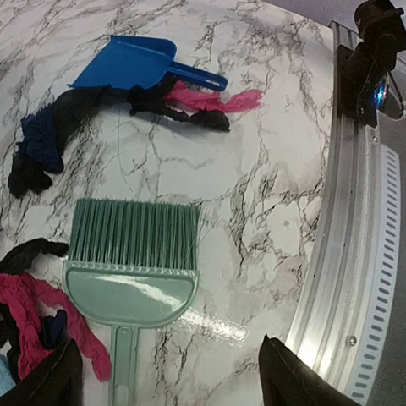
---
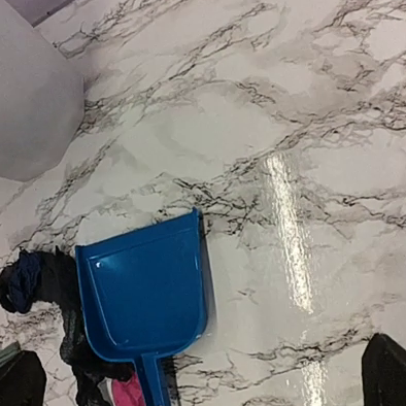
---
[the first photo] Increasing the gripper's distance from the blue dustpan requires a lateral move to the right.
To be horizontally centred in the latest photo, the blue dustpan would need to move right.
